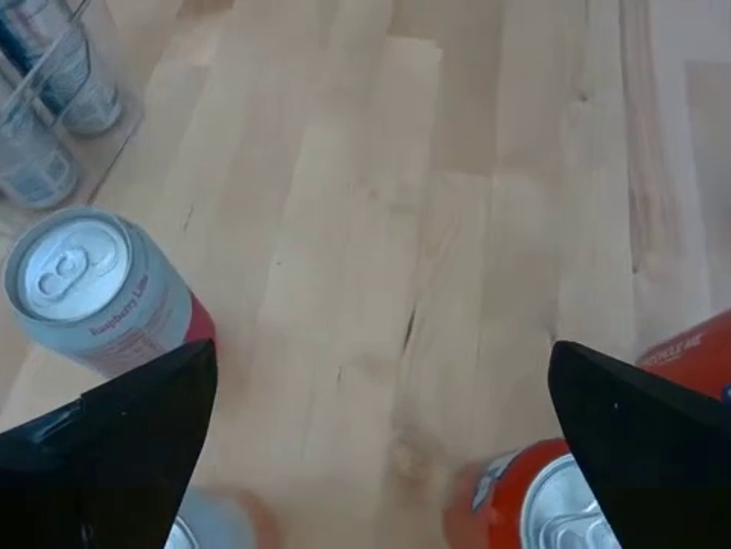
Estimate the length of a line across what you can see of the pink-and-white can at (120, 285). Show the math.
Physical span: about 6.3 cm
Endpoints: (41, 344), (164, 253)
Span in pixels = sqrt((164 - 41)^2 + (344 - 253)^2) = 153 px
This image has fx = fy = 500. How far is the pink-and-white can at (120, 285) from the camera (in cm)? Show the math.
Distance = focal length * physical span / span in pixels = 500 * 6.3 / 153 = 20.6 cm
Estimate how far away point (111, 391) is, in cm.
8.0
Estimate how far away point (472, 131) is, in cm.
37.3
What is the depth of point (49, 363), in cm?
31.7
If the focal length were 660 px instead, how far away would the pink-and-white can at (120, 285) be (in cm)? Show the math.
Distance = focal length * physical span / span in pixels = 660 * 6.3 / 153 = 27.2 cm
